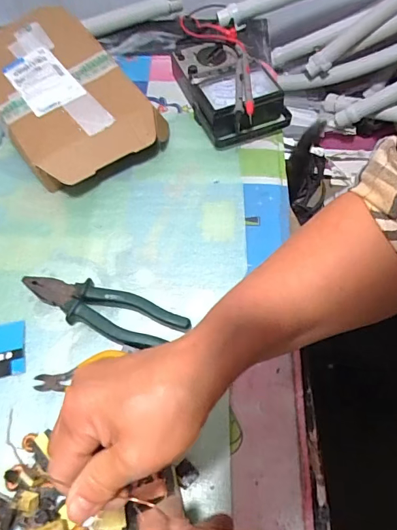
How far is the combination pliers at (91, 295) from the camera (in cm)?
47.8
